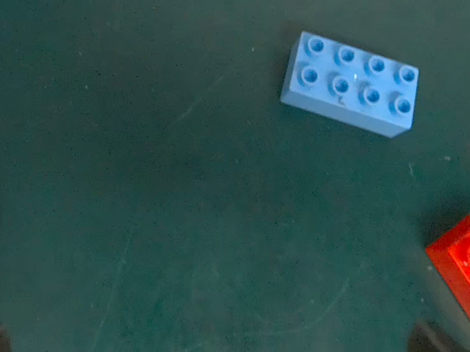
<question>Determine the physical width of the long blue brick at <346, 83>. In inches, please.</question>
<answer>1.4 in</answer>
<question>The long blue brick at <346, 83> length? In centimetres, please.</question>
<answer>6.4 cm</answer>
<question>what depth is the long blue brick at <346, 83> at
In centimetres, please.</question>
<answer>20.8 cm</answer>
